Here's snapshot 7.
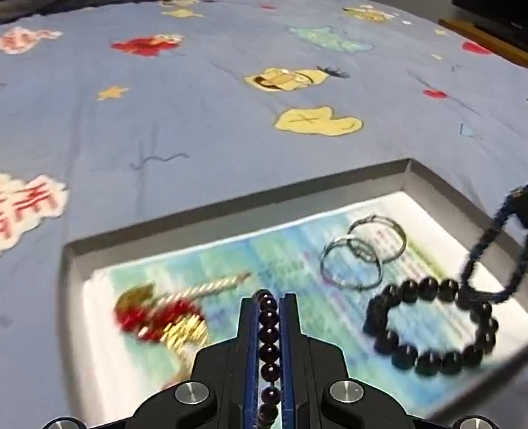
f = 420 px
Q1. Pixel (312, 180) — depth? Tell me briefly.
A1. Maybe 320 mm.

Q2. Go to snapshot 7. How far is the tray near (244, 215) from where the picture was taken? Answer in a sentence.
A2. It's roughly 308 mm from the lens.

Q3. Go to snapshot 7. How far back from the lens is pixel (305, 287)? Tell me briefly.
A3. Approximately 279 mm.

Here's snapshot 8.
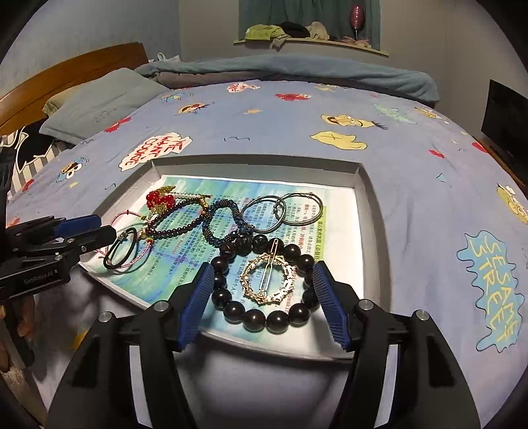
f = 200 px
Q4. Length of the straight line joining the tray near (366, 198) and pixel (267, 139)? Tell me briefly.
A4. About 220 mm.

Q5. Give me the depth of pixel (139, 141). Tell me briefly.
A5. Approximately 419 mm.

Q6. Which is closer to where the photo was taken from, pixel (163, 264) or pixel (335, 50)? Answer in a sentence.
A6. Pixel (163, 264) is in front.

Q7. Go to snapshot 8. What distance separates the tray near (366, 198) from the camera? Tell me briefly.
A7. 173 mm or so.

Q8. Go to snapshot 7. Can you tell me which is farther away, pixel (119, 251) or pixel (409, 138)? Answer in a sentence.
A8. It would be pixel (409, 138).

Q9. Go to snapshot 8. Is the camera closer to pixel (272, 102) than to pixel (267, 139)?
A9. no

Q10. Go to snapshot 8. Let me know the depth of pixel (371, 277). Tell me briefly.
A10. Depth: 127 mm.

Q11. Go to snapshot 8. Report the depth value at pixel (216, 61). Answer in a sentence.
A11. It's 890 mm away.

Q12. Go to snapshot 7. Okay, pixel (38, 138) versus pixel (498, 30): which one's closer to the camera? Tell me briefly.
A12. Going with pixel (38, 138).

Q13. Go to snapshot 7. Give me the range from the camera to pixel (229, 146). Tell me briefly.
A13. Roughly 417 mm from the viewpoint.

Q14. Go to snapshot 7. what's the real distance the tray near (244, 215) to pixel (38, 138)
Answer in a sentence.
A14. They're about 276 mm apart.

